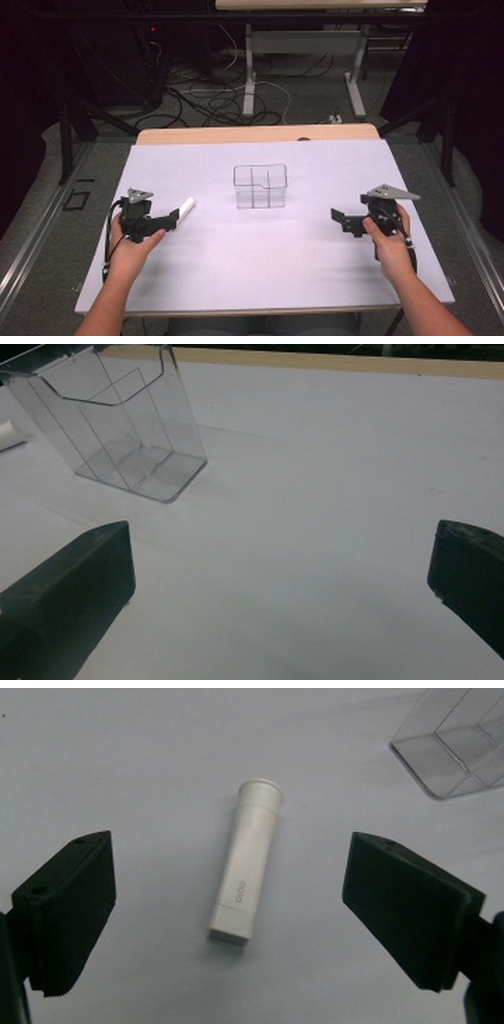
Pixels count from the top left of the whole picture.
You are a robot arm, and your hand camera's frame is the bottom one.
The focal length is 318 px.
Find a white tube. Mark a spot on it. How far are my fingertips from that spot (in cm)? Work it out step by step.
Where the fingertips would meet: pixel (238, 866), depth ≈ 11.2 cm
White tube: pixel (246, 862), depth ≈ 15.6 cm
Ahead = object depth - fingertip depth = 15.6 - 11.2 = 4.4 cm
Right of the fingertips ≈ 0.8 cm
Down from the fingertips ≈ 0.0 cm
Distance = sqrt(ahead^2 + right^2 + down^2) = sqrt(4.4^2 + 0.8^2 + 0.0^2) = 4.5 cm
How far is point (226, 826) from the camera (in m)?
0.190
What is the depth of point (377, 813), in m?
0.202
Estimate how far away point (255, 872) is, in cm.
15.4
